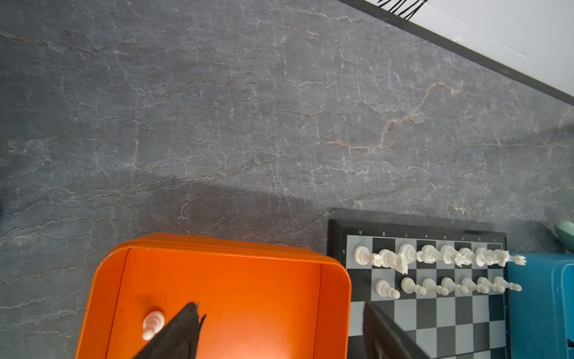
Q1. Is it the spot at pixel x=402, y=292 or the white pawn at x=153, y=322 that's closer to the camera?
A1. the white pawn at x=153, y=322

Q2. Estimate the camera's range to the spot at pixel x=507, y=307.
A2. 30 cm

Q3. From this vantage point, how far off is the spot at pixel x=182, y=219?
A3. 20 cm

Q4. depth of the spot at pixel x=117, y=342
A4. 17 cm

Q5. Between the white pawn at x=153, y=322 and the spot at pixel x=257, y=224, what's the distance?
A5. 11 cm

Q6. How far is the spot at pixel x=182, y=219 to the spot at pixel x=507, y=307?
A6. 43 cm

